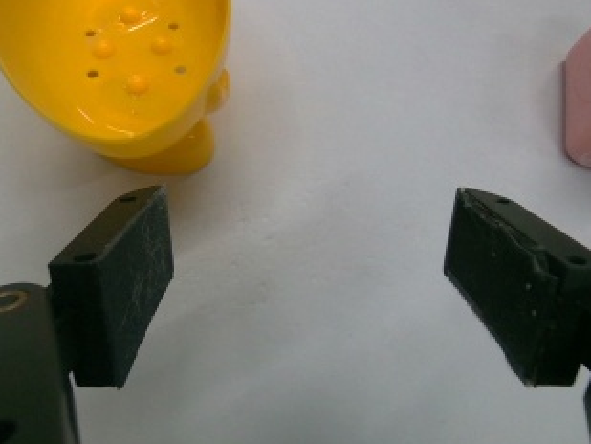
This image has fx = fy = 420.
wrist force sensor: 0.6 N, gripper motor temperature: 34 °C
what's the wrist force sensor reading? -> 0.6 N
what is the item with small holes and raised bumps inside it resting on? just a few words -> a pale, whitish-gray surface
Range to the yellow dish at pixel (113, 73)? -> 6.0 inches.
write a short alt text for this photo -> open black gripper above a pale surface with objects near the edges
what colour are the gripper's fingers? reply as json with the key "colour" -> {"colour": "black"}
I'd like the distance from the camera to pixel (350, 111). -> 7.6 inches.
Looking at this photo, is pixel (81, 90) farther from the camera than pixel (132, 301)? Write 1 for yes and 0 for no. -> 1
